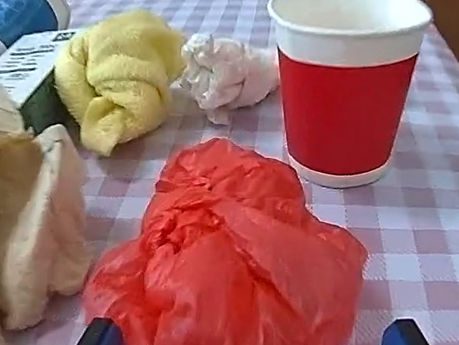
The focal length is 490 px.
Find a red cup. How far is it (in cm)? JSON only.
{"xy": [348, 41], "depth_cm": 17.2}
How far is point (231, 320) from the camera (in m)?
0.12
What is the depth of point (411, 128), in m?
0.26
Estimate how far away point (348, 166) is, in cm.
21.6
